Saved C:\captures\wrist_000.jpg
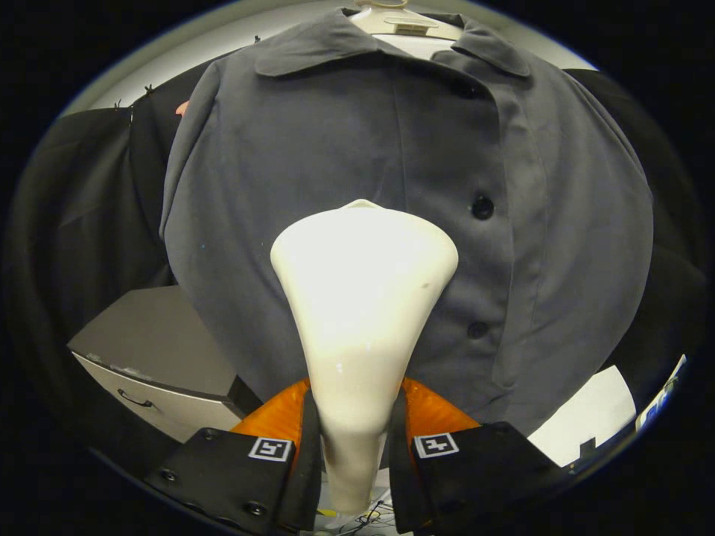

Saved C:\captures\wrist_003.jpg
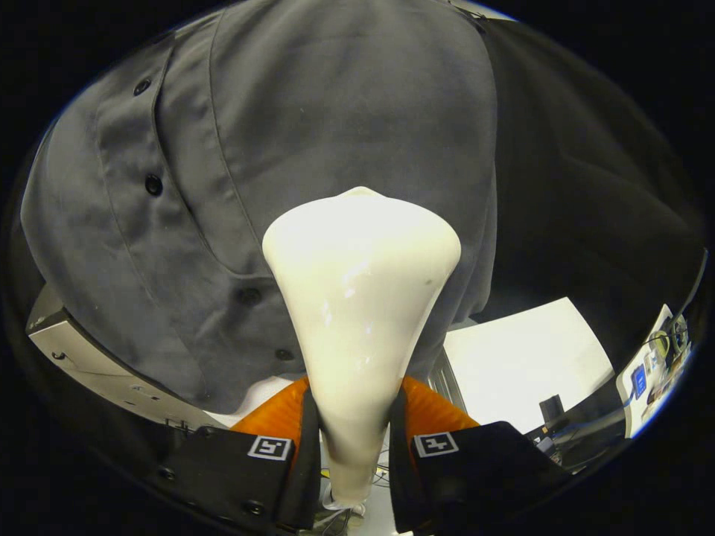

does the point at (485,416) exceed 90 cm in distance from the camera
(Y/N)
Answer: N.
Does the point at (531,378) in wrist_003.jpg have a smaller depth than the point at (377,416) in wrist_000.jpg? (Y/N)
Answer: N.
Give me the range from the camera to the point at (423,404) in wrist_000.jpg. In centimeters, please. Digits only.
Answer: 10.2
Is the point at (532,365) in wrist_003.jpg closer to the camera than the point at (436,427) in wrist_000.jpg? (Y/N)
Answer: N.
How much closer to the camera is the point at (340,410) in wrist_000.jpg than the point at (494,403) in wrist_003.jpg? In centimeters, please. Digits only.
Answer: 30.0
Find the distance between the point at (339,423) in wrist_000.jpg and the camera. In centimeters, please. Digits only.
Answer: 9.7
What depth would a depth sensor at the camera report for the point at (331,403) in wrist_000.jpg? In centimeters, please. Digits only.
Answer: 10.1
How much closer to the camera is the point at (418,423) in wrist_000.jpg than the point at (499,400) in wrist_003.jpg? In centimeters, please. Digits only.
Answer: 31.8
